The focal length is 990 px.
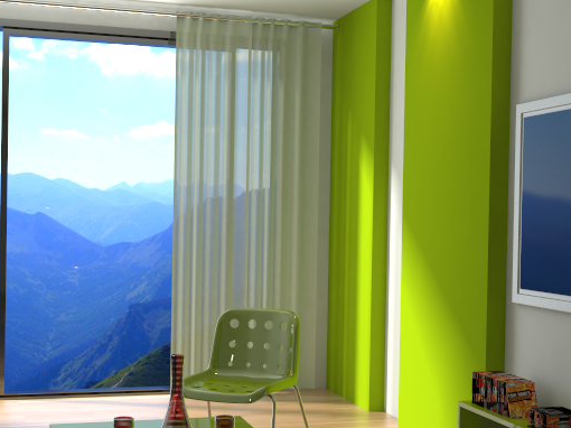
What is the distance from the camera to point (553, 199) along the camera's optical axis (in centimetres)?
430

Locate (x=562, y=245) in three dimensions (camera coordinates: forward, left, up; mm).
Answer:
(4224, -1193, -137)

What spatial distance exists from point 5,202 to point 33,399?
131 centimetres

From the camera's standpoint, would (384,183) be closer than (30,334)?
Yes

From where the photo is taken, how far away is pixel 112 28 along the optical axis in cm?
673

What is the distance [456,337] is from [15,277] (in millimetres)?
8624

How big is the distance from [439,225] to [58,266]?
830cm

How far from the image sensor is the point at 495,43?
475cm

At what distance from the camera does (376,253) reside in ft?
20.6

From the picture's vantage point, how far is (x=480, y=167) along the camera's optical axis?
15.9ft

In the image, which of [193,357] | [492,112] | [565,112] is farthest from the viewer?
[193,357]

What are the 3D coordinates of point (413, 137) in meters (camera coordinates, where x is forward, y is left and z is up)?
(5.66, -0.73, 0.44)

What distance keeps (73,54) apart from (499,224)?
9.05 metres

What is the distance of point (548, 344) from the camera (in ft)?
14.4

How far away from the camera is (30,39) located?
12.6m

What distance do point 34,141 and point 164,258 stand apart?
218 cm

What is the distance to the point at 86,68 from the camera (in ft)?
41.9

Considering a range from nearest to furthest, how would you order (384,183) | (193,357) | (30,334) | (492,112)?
(492,112), (384,183), (193,357), (30,334)

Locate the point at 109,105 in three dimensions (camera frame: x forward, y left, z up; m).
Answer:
(12.83, 2.25, 1.38)

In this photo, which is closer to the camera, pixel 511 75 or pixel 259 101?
pixel 511 75

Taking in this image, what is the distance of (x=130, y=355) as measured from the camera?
42.2 feet

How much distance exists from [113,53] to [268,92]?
6408 millimetres

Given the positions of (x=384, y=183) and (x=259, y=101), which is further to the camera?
(x=259, y=101)
